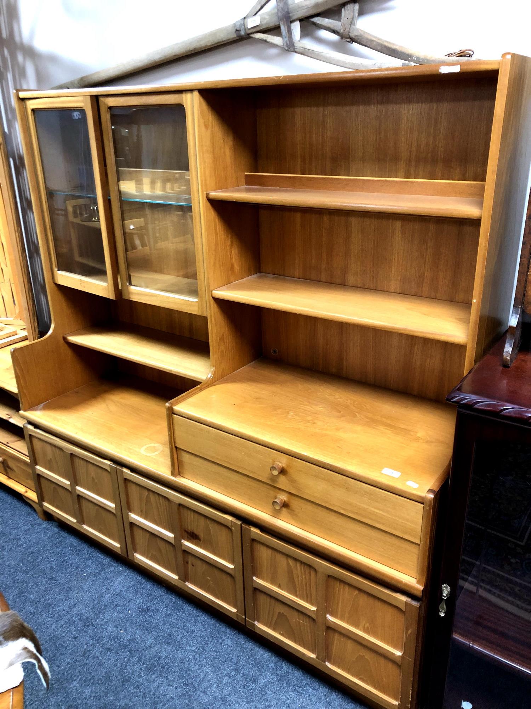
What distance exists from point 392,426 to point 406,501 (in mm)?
285

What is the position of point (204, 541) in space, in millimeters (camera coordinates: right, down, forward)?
(-193, 590, 1747)

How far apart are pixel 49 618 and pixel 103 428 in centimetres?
66

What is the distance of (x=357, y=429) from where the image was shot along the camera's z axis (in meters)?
1.49

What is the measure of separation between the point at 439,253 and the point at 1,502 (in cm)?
218

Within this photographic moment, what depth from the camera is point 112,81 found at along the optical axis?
6.80ft

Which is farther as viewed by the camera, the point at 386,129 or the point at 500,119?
the point at 386,129

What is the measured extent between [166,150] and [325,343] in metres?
0.76

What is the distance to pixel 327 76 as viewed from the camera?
1253 mm

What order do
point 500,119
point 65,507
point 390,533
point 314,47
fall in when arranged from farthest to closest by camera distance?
point 65,507 > point 314,47 > point 390,533 > point 500,119

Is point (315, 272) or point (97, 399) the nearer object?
point (315, 272)

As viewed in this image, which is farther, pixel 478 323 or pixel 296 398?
pixel 296 398

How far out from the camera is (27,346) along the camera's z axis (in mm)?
2100

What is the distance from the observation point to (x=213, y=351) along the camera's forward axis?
5.67 ft

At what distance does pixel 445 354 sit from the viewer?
5.11 ft

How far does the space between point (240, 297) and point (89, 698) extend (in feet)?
4.13

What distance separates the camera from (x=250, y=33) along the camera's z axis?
163 cm

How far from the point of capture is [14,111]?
2.54 metres

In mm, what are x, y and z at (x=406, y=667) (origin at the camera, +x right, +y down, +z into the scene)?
(357, 788, 1395)

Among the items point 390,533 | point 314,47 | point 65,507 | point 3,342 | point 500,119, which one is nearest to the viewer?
point 500,119

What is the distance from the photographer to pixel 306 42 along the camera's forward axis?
1.57m

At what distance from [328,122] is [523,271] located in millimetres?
698

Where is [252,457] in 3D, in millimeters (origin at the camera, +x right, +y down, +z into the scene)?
(-36, 281, 1510)
